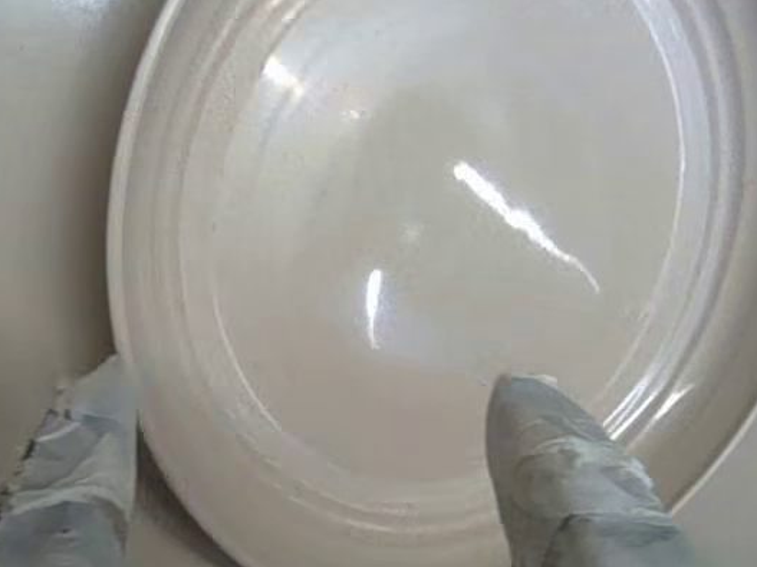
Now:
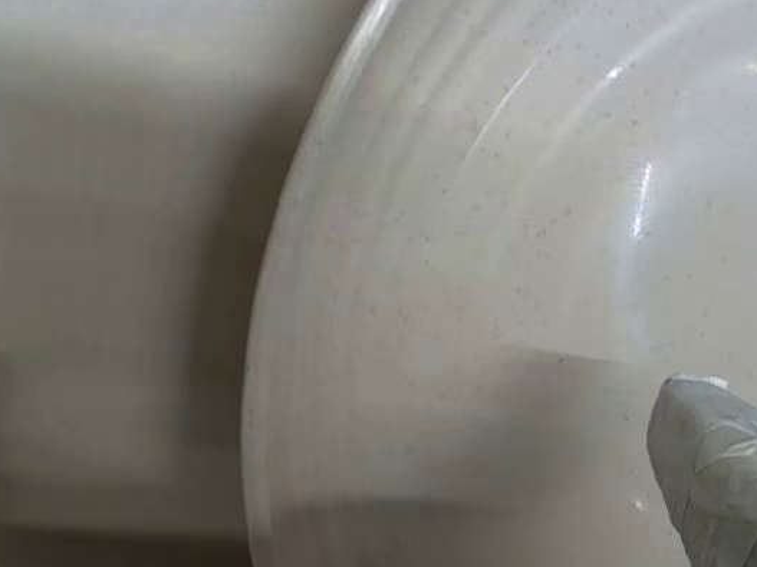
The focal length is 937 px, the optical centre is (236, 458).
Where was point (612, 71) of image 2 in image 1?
[376, 12]
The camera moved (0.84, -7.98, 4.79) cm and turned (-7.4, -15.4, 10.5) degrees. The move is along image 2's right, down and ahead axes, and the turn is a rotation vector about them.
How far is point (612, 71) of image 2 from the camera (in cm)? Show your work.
Match in image 1: (376, 12)
Lens distortion: small
Without the rotation = (376, 12) rotated by (7.4, 15.4, -10.5) degrees = (560, -234)
Shift in y = -234 − 71 = -305 px
Pixels from centre = -234 − 458 = -692 px
Depth = (focal length × move down − pixels from centre × move ahead) ÷ shift = (937 × (-7.98) − (-692) × 4.79) ÷ (-305) = (-7477.26 − (-3314.68)) ÷ (-305) = -4162.58 ÷ (-305) = 13.6 cm
